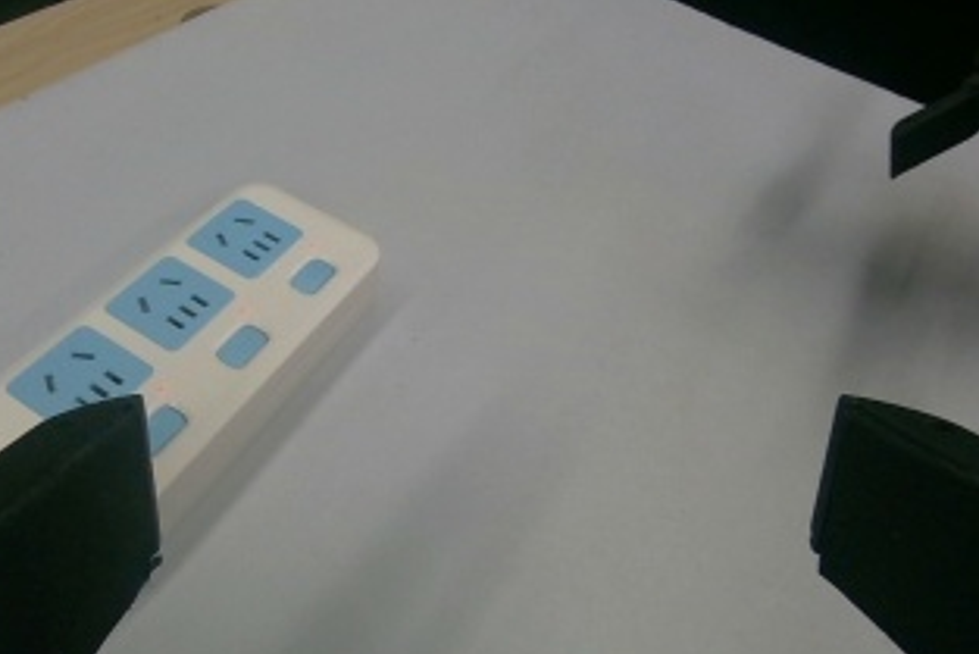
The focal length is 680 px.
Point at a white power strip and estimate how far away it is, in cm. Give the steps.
Location: (214, 330)
Endpoints: (100, 300), (230, 457)
Size in the image = √((230 - 100)² + (457 - 300)²) = 204 px
Real size ≈ 7.3 cm
Distance from the camera = focal length · real size / size in the image = 680 · 7.3 / 204 = 24.3 cm
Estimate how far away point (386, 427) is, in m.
0.263
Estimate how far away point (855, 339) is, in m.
0.327
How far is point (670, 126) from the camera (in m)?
0.406
